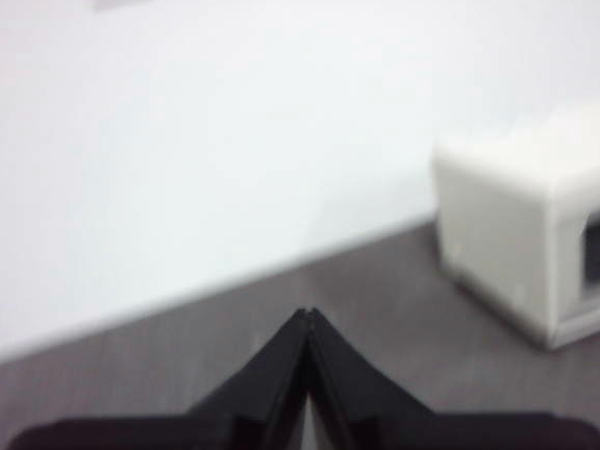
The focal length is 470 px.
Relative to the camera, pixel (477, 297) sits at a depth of 618 mm.
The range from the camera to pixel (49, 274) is 697 mm.
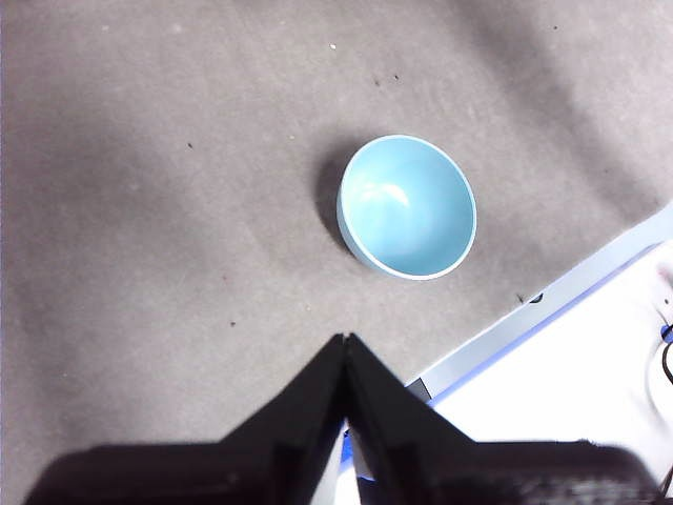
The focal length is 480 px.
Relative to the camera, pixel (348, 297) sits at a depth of 401 mm.
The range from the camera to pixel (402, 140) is 389 mm.
